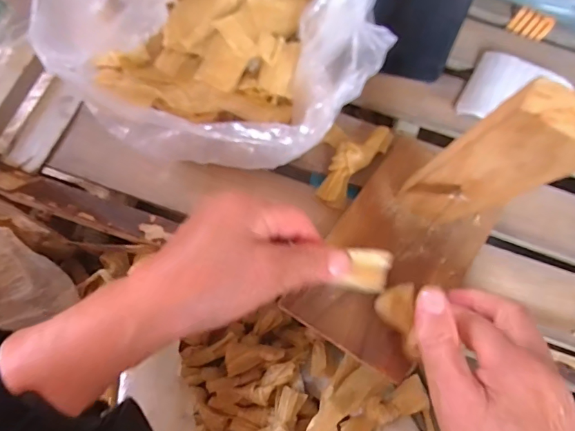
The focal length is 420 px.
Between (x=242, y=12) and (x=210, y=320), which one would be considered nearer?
(x=210, y=320)

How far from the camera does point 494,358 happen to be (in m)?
0.22

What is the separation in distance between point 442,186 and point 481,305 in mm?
85

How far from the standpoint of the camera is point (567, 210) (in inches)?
13.70

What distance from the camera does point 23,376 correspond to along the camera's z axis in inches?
7.42

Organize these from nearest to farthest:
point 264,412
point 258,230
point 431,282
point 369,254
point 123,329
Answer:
point 123,329 < point 258,230 < point 369,254 < point 431,282 < point 264,412

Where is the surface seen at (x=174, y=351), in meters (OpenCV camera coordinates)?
(-0.092, 0.111, 0.346)

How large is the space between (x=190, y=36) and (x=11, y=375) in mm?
236

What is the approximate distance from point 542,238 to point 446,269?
0.10 m

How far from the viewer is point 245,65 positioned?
0.32 m

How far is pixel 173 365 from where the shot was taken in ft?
1.13

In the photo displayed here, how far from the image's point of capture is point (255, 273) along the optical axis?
217mm

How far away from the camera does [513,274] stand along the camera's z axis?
0.34 m

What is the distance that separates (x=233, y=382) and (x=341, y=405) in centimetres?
10.4

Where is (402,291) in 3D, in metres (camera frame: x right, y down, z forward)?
(0.076, 0.050, 0.276)

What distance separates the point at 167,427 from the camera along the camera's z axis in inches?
13.00

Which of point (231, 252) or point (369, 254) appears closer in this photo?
point (231, 252)

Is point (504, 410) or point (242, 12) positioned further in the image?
point (242, 12)

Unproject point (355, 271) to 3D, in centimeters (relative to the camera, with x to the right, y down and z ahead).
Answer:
(4.2, 3.4, 25.8)

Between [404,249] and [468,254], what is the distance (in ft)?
0.17

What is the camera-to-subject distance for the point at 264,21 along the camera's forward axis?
32.3 centimetres

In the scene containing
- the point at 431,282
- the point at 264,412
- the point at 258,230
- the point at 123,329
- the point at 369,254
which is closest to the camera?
the point at 123,329

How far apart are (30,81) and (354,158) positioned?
0.27m
